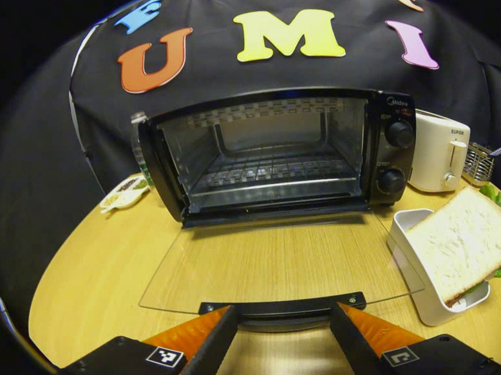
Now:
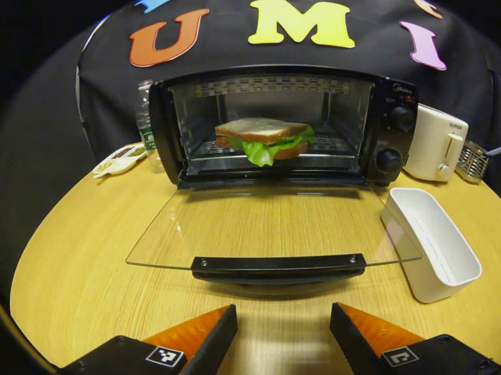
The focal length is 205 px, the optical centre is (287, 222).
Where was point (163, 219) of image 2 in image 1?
[171, 259]
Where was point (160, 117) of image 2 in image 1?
[153, 156]
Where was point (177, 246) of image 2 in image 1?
[185, 287]
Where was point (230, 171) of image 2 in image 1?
[232, 207]
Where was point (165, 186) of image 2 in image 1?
[171, 223]
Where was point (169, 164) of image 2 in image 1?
[170, 203]
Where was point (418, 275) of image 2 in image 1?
[424, 302]
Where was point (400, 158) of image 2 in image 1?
[403, 176]
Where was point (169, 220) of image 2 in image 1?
[177, 260]
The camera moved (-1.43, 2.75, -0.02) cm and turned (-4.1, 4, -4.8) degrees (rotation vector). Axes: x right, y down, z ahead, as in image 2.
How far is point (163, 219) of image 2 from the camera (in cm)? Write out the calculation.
In image 1: (171, 259)
Lens distortion: too large to triangulate
Depth by eye ≈ 23.7 cm
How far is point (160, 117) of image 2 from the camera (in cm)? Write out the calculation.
In image 1: (153, 156)
Lens distortion: too large to triangulate
Depth by eye ≈ 18.2 cm
